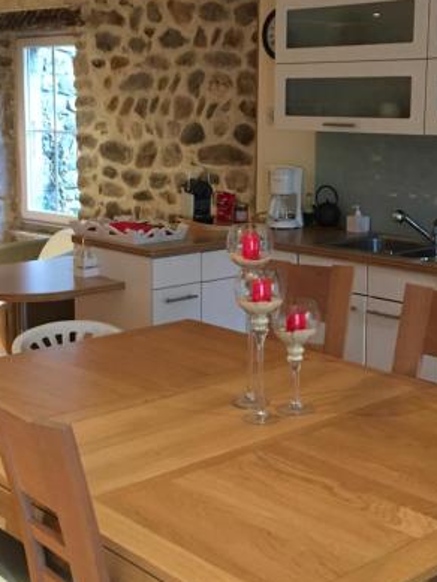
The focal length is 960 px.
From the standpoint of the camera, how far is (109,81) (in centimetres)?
616

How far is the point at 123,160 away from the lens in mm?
6187

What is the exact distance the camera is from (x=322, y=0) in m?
4.46

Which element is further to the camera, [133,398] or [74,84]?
[74,84]

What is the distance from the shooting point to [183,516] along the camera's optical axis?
1771 millimetres

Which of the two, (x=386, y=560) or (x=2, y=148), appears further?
(x=2, y=148)

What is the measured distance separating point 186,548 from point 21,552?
0.86 meters

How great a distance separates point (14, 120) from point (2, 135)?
16 cm

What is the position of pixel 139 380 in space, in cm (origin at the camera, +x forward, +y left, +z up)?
(258, 21, -24)

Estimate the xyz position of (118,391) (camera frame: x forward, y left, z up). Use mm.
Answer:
(2488, 256, -257)

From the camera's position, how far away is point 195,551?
5.41ft

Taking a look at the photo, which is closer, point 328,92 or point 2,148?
point 328,92

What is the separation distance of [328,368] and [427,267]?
1385mm

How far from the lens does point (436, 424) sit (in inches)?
88.6

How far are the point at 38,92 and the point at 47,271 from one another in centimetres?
300

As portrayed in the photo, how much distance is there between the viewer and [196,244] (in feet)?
14.2

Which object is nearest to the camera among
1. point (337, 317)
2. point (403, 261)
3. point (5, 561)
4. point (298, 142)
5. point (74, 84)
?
point (5, 561)

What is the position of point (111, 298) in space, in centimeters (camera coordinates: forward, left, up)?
(436, 49, -3)

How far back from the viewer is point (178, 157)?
19.1 ft

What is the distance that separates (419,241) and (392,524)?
302 cm

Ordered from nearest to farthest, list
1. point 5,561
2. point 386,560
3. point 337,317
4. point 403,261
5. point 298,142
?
point 386,560
point 5,561
point 337,317
point 403,261
point 298,142

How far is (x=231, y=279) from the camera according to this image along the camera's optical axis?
452 cm

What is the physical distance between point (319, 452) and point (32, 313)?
297 centimetres
